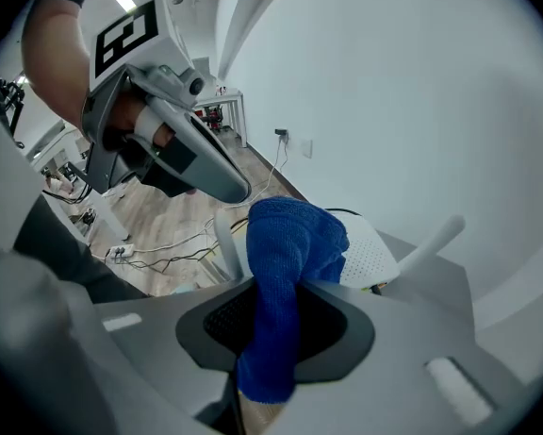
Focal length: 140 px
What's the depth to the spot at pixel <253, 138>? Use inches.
About 59.9 inches.

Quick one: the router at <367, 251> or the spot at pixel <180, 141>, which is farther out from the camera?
Farther: the router at <367, 251>

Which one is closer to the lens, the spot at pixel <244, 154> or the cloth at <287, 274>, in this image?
Should be the cloth at <287, 274>.

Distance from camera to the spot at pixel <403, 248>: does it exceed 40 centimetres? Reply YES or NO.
NO

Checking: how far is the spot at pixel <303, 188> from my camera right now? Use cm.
Looks like 80.1 centimetres.

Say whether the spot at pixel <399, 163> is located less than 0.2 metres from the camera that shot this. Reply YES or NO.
NO

